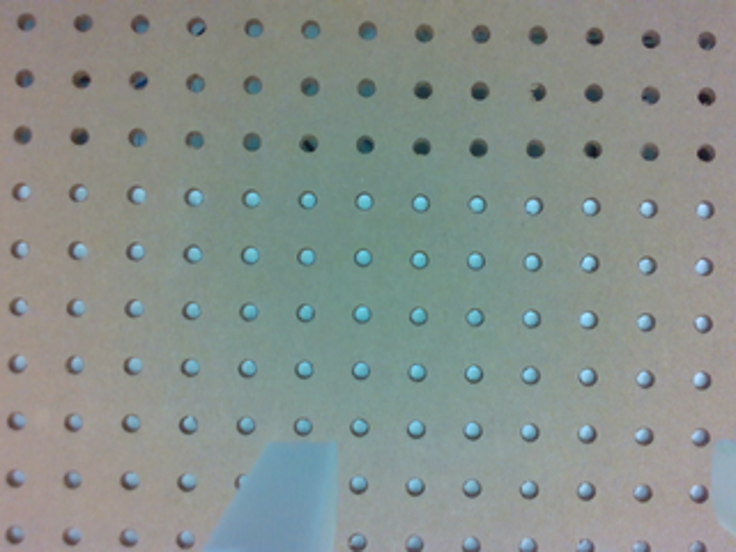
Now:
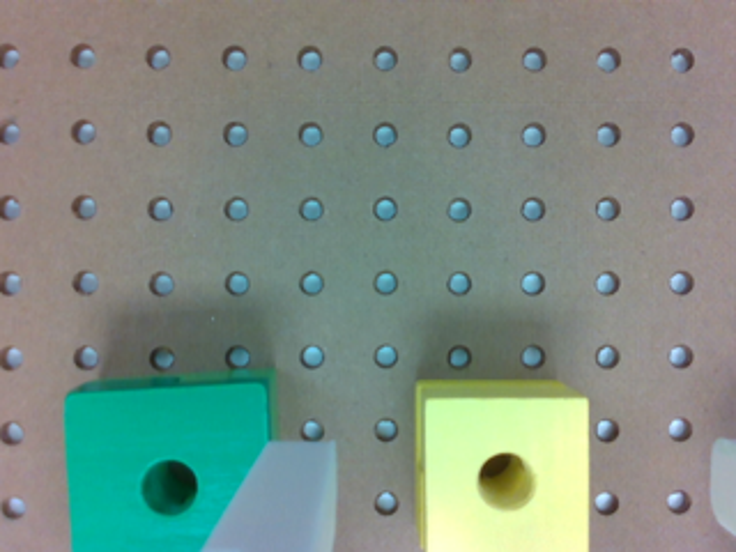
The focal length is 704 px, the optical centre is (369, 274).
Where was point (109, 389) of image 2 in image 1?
out of view
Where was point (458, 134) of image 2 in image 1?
out of view
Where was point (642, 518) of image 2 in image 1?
out of view
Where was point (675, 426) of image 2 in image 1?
out of view
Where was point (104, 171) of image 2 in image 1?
out of view
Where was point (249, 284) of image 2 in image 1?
out of view
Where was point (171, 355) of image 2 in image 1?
out of view
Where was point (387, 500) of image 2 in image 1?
out of view
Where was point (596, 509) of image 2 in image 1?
out of view
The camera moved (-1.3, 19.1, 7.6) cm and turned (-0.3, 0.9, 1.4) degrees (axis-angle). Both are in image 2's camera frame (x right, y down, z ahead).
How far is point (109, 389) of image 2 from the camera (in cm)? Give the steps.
In image 1: out of view, so can't triangulate
Depth: about 21.3 cm
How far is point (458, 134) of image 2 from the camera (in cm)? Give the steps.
In image 1: out of view, so can't triangulate
Depth: about 24.4 cm
